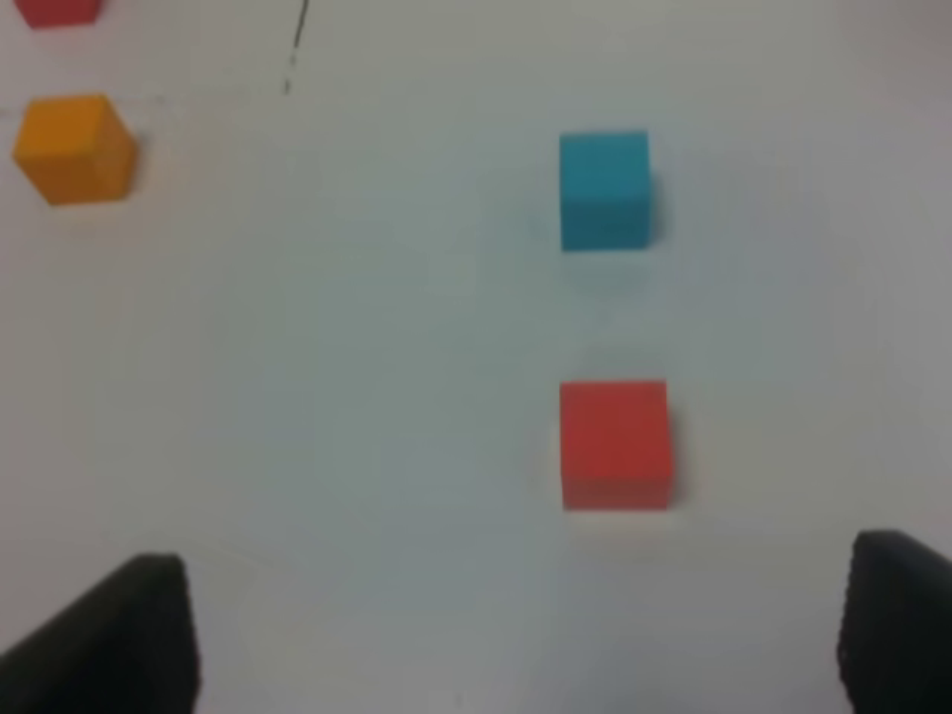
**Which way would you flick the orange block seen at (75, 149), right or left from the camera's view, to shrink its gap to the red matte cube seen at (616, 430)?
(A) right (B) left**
A

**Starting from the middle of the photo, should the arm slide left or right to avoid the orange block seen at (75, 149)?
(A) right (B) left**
A

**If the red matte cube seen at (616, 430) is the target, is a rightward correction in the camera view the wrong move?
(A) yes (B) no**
B

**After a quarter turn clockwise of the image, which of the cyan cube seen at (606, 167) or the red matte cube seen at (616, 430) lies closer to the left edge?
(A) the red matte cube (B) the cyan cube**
A

